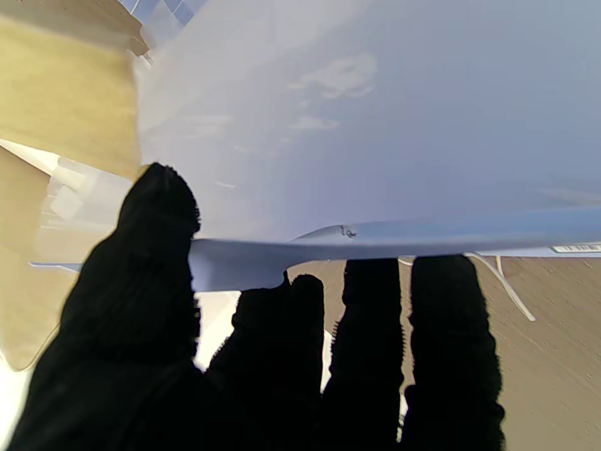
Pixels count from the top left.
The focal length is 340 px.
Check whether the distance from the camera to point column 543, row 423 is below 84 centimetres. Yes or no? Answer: Yes.
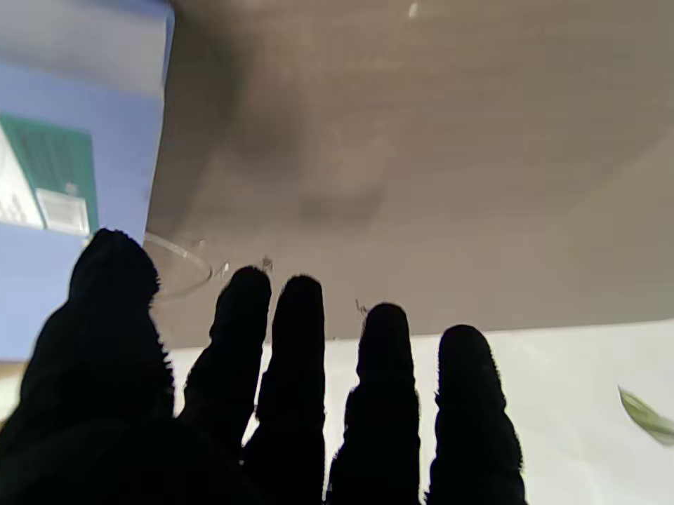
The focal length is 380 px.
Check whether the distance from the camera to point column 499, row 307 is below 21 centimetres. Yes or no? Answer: No.
